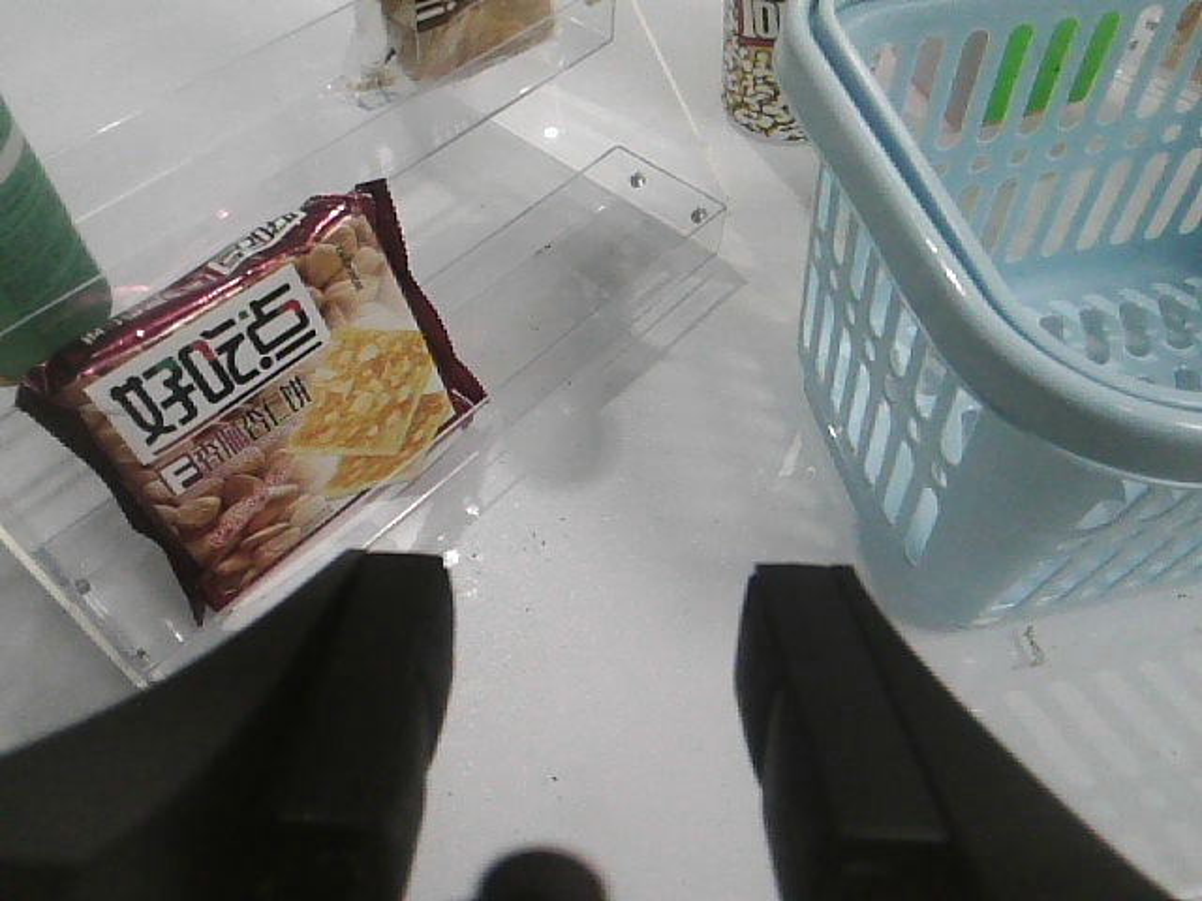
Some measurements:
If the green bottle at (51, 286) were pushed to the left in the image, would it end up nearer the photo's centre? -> no
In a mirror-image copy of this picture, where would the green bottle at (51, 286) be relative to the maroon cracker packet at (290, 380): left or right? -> right
